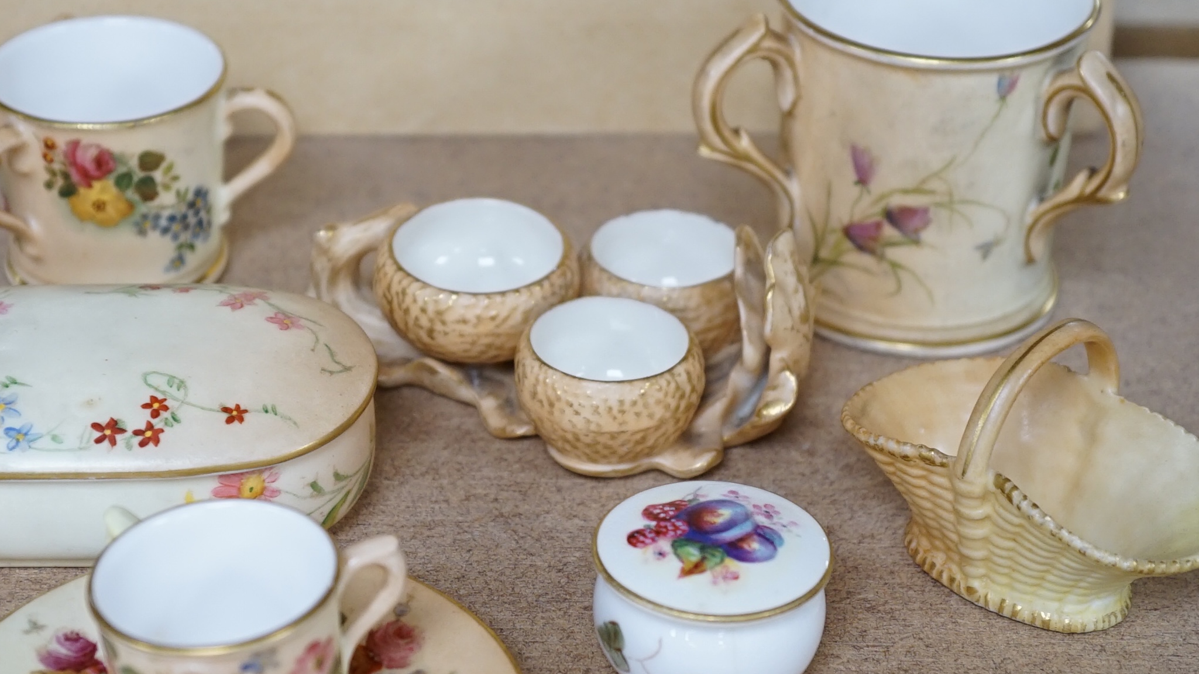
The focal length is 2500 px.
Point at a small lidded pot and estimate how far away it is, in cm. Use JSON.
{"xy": [710, 594], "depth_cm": 43.5}
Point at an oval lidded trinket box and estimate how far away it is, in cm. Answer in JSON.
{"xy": [63, 417], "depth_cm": 46.3}
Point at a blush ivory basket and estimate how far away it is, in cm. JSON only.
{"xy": [1044, 480], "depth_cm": 48.8}
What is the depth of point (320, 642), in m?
0.405
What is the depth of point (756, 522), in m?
0.449
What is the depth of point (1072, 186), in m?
0.531
